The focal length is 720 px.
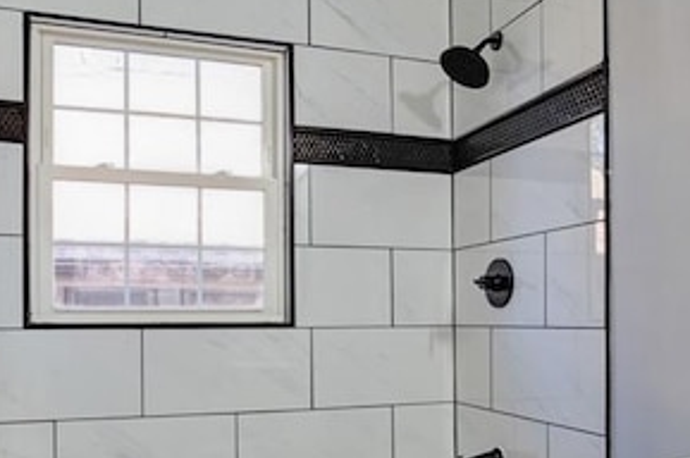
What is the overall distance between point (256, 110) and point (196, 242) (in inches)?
21.8

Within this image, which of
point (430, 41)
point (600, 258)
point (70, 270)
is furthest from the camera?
point (430, 41)

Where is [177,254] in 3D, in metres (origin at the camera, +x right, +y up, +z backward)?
(-0.61, -0.10, -2.62)

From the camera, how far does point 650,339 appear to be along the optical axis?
1.91 metres

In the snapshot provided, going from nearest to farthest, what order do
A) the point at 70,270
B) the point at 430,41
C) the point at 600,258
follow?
the point at 600,258
the point at 70,270
the point at 430,41

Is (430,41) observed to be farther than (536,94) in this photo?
Yes

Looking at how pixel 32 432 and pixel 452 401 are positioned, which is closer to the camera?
pixel 32 432

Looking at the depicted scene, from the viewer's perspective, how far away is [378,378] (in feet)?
9.05

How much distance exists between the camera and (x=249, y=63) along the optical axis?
2807mm

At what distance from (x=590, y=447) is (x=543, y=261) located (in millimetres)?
610

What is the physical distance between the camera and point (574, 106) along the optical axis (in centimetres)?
225

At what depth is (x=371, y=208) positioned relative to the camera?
9.29 feet

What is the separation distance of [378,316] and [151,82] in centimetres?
120

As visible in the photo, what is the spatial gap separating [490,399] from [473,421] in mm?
154

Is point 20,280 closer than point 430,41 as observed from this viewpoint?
Yes

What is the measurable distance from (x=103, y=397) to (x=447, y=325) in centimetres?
135

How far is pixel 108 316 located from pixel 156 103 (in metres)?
0.79

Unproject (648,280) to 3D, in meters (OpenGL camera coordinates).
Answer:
(0.81, -0.14, -1.94)

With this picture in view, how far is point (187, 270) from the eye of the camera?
2.62 metres

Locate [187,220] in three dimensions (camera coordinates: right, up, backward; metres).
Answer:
(-0.58, 0.02, -2.65)

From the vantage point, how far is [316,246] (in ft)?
8.97

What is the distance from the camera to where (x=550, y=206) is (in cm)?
234

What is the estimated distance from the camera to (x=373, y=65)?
2.90 m
